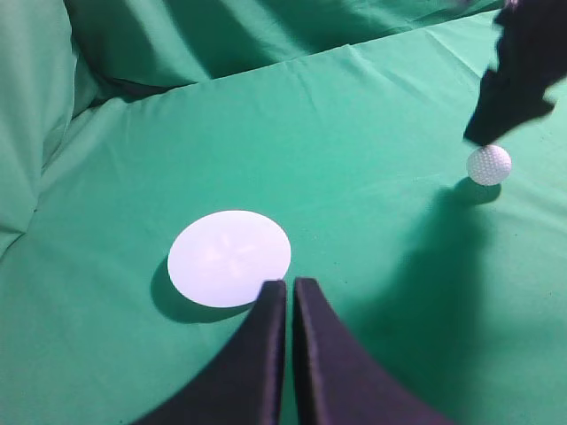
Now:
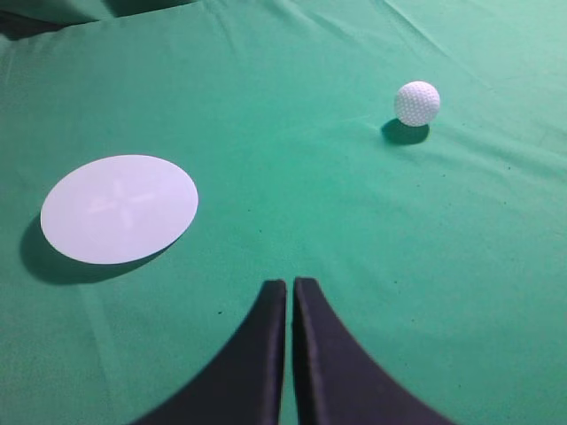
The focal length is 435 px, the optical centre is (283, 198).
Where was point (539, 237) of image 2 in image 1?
out of view
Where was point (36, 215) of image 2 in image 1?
[162, 261]
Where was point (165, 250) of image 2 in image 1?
hidden
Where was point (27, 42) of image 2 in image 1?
[140, 103]
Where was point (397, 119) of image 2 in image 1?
[469, 177]
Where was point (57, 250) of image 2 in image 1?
[180, 293]
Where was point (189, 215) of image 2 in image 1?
[284, 266]
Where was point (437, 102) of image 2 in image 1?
[508, 164]
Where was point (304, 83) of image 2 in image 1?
[380, 141]
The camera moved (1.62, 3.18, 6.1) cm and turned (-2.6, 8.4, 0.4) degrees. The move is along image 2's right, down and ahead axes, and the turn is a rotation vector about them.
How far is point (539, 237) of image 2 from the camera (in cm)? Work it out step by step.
In image 1: out of view, so can't triangulate
Estimated depth ~ 31.0 cm
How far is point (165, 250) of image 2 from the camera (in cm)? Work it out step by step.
In image 1: hidden, so can't triangulate
Estimated depth ~ 32.9 cm
